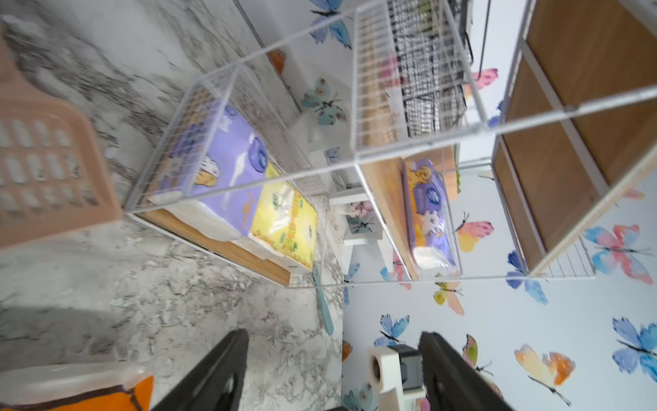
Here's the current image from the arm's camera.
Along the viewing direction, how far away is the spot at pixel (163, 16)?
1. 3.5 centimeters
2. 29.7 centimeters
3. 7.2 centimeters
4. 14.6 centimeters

2

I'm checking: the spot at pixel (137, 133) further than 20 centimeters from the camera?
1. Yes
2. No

1

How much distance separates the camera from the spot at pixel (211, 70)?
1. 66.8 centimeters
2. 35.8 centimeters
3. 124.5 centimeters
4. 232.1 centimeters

2

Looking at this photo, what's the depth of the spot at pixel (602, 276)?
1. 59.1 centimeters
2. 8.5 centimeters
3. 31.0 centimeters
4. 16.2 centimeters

1

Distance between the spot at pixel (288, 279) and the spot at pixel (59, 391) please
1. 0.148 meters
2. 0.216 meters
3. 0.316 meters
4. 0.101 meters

3

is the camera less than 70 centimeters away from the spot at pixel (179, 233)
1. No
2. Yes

2

